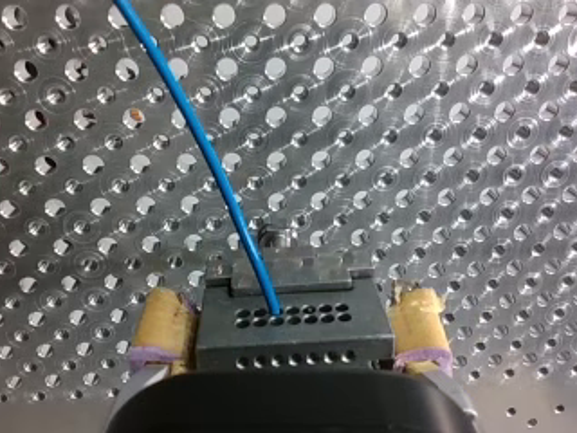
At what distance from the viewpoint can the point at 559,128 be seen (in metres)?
0.246

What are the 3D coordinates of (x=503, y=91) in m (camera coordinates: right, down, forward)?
(0.093, -0.054, 0.236)

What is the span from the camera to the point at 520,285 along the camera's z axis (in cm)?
28.2

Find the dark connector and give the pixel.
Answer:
(293, 332)

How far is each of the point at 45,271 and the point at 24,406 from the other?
3.48 inches

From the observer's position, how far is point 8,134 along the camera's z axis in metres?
0.229

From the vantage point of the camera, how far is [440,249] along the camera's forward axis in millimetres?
269

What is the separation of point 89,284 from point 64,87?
9.4cm

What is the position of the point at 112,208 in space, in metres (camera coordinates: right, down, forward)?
(-0.080, -0.004, 0.246)

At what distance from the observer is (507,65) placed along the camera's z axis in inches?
9.13

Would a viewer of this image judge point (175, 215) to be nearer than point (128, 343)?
Yes

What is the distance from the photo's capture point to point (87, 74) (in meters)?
0.221

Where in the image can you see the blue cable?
[208, 154]

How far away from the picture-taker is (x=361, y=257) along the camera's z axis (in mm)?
268

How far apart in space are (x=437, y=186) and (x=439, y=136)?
0.080 ft

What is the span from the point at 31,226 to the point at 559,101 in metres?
0.242

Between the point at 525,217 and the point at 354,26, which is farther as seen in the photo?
the point at 525,217

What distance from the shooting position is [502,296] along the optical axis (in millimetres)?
284

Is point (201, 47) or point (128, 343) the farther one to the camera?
point (128, 343)
